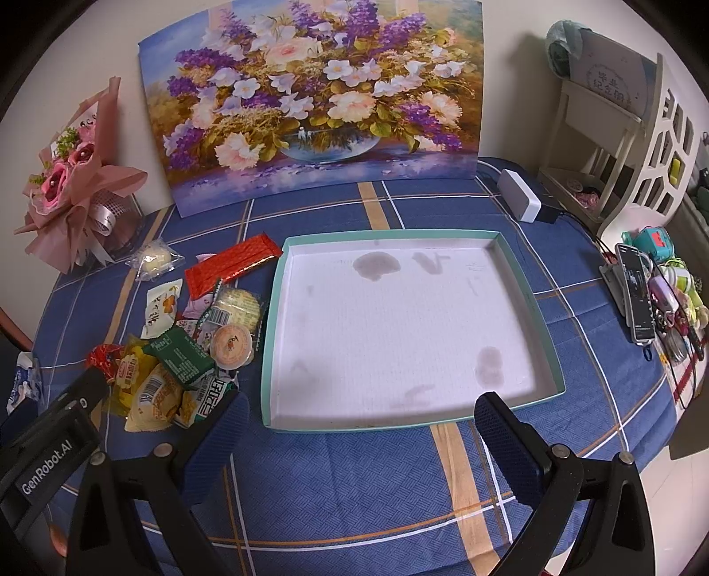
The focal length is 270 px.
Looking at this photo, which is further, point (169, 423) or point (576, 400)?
point (576, 400)

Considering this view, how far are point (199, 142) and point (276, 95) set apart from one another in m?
0.153

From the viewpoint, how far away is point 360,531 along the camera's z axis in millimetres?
175

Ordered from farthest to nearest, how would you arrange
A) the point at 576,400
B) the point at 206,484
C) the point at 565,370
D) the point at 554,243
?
the point at 554,243, the point at 565,370, the point at 576,400, the point at 206,484

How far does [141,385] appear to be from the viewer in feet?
0.651

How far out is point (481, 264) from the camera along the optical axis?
0.332 metres

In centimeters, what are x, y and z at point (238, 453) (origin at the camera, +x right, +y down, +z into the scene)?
(-11.5, 13.4, 21.4)

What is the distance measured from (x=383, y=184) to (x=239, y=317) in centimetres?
33.8

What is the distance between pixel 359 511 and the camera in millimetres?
187

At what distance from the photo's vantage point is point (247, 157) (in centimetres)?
37.9

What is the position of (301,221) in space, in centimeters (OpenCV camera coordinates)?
(-8.8, -13.7, 39.2)

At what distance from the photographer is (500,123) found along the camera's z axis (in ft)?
1.489

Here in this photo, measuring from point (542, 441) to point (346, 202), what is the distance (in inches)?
16.47

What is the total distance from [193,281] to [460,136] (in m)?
0.491

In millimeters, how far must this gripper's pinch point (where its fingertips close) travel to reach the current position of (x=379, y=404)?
123

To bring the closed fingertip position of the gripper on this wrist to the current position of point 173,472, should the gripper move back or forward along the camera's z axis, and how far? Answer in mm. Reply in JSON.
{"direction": "back", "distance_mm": 76}

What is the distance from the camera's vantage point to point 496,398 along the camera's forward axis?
0.296 feet

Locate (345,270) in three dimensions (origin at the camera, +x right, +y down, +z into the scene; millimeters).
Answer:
(-17, -49, 328)

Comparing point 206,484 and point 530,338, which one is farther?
point 530,338

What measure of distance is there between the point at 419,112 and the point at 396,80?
0.232 feet

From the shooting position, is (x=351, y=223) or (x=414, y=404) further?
(x=351, y=223)

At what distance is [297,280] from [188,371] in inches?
6.60

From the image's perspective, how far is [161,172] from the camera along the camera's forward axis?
404 mm

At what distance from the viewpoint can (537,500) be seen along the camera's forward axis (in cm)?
5.1

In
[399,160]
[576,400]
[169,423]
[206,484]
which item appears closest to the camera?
[206,484]

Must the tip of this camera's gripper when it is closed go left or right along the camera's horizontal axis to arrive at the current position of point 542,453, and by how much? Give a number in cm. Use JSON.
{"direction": "right", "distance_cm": 5.3}

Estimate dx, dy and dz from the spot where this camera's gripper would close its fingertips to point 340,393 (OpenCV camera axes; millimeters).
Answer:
(-19, 40, 117)
